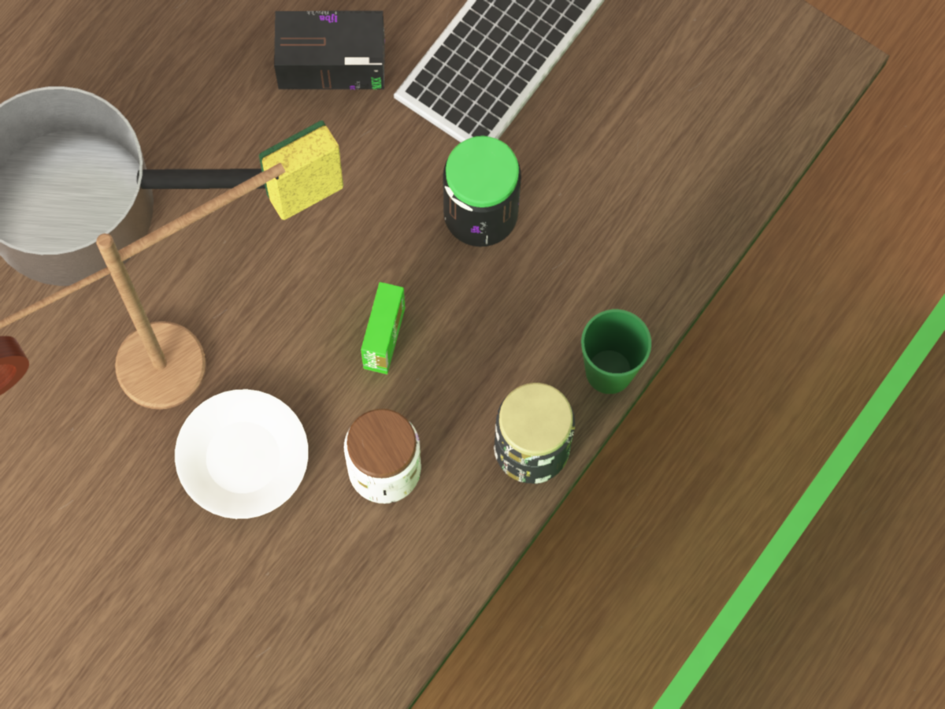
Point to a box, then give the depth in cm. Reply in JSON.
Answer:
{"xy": [329, 50], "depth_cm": 247.3}

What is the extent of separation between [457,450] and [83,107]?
0.578m

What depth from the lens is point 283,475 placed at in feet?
7.831

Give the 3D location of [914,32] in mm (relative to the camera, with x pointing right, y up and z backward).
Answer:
(666, 484, -3235)

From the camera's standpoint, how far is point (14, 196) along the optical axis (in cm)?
248.6

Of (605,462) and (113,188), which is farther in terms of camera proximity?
(605,462)

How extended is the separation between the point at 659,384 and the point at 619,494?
172 mm

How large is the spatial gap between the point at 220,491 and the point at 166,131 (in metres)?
0.441

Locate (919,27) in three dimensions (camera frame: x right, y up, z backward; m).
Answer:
(0.673, 0.492, -3.237)

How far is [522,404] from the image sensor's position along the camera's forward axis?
2288mm

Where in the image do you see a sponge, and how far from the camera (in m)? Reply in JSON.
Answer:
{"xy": [303, 169], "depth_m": 2.142}

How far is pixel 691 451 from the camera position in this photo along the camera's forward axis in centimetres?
304.3

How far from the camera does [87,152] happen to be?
2.503 metres

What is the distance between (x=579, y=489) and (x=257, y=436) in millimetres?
740

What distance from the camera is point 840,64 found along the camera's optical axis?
8.362 ft

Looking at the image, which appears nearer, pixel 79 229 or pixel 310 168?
pixel 310 168

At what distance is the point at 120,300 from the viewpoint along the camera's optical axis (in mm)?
2455

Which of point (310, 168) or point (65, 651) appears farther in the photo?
point (65, 651)

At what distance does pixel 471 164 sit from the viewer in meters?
2.359
